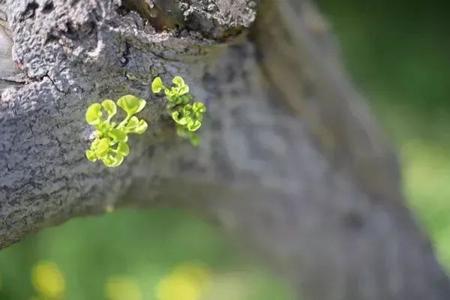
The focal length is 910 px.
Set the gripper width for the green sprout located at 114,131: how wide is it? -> roughly 2.3 centimetres
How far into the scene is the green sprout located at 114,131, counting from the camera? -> roughly 36.7 centimetres
